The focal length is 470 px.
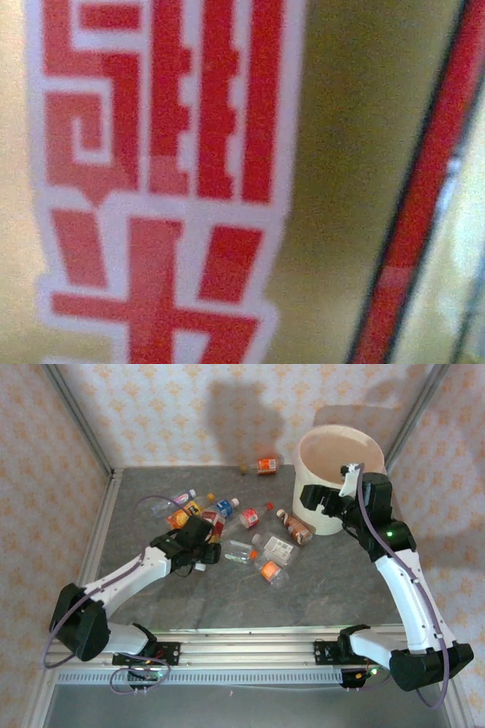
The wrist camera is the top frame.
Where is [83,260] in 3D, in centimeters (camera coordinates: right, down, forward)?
(-1.7, 0.8, 4.7)

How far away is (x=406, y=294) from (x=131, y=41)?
37 mm

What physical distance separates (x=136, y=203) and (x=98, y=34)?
0.017m

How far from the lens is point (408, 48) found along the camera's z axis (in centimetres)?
4.4

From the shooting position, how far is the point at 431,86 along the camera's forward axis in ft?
0.148

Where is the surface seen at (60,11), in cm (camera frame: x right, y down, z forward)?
(-1.7, -1.6, 4.3)

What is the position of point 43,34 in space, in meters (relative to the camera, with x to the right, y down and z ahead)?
(-0.019, -0.014, 0.043)

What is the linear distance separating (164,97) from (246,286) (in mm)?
20

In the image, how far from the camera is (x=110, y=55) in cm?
4.3

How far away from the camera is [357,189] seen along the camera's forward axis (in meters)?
0.046

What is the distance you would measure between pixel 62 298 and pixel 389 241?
0.112ft

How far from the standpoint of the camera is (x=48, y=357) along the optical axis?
0.048 m

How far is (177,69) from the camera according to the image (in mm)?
44

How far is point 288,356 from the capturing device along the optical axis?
0.048 m

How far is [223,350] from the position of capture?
0.048 meters

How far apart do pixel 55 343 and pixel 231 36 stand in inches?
1.45

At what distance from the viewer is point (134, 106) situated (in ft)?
0.145
